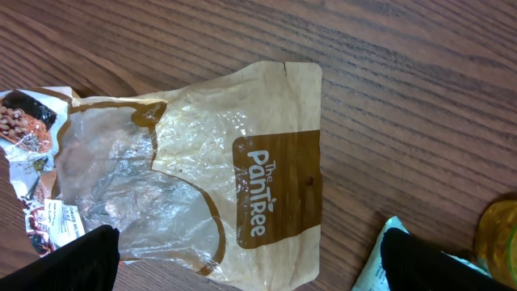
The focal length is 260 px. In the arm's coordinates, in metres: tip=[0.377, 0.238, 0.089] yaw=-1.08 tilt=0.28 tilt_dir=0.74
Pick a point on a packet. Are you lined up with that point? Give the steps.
Packet: pixel (183, 165)
Going straight down, the gripper lands at: (263, 186)
Offset right in the image ≈ -0.048 m
Offset up in the image ≈ 0.012 m
Image right, in the arm's axes = (cos(yaw), sin(yaw)) = (cos(-1.08), sin(-1.08)) = (0.471, -0.882)
Image up, in the arm's axes = (-sin(yaw), cos(yaw)) = (0.882, 0.471)
Move = offset right × image right + offset up × image up = -0.048 × (0.471, -0.882) + 0.012 × (0.882, 0.471) = (-0.012, 0.048) m
Target = tip + move = (0.377, 0.238) + (-0.012, 0.048) = (0.365, 0.286) m
Distance to move = √((-0.012)² + 0.048²) = 0.049 m
Lined up (within 0.02 m)? 0.049 ≥ 0.02, so no
